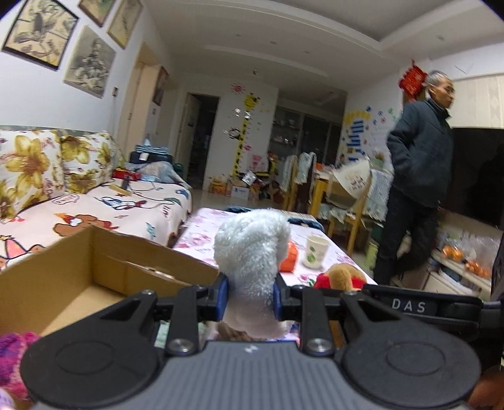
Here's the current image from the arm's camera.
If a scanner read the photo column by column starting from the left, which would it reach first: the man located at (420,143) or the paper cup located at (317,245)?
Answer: the paper cup
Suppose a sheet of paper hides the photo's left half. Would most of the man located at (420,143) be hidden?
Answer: no
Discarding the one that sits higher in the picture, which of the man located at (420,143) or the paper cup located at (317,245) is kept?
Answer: the paper cup
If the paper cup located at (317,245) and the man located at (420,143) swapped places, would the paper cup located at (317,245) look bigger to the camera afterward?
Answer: no
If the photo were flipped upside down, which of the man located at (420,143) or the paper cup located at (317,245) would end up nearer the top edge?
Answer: the paper cup
